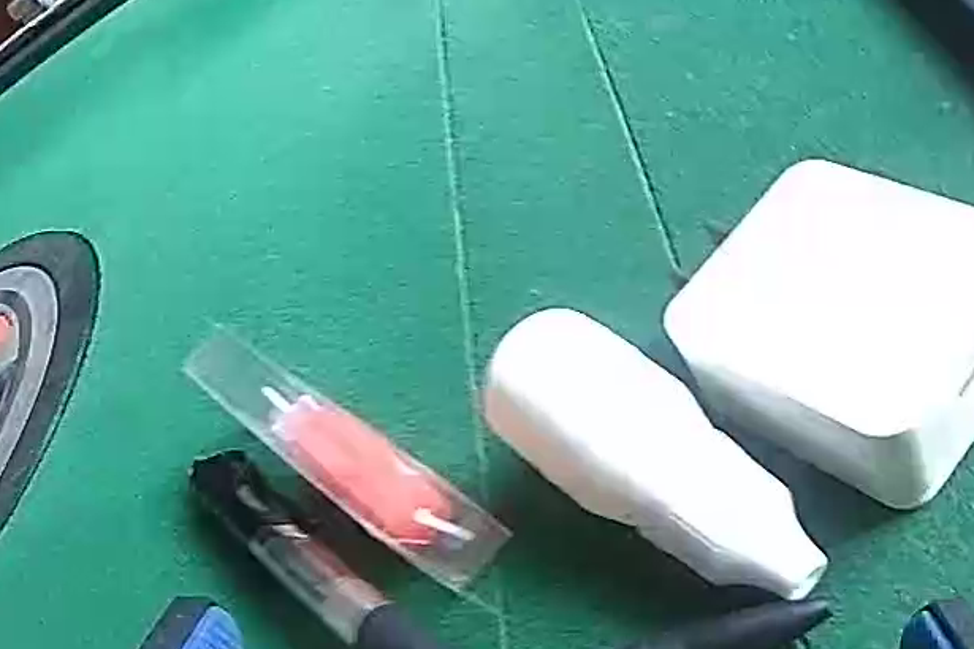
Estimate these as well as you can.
[request] Would someone who claims the white bottle at x=646, y=448 lies right of the image centre be mistaken?
[reply] No
[request] If this photo were rotated 180 degrees, which side of the white bottle at x=646, y=448 would the white square charger be on: right or left?
[reply] Left
[request] If someone accidentally deleted half the image and the white square charger vanished, which half went, right or left?
[reply] Right
[request] Sweeping your gaze up the frame from its lower edge, which would you notice first, the white square charger or the white bottle at x=646, y=448?
[reply] The white bottle
